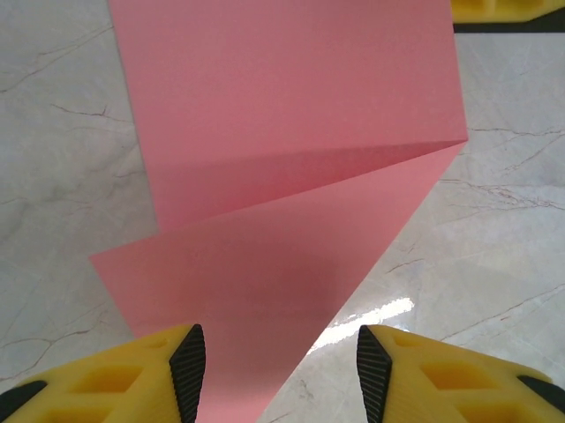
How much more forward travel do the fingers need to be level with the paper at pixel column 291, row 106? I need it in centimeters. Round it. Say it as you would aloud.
seven centimetres

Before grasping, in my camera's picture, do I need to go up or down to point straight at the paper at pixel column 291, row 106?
up

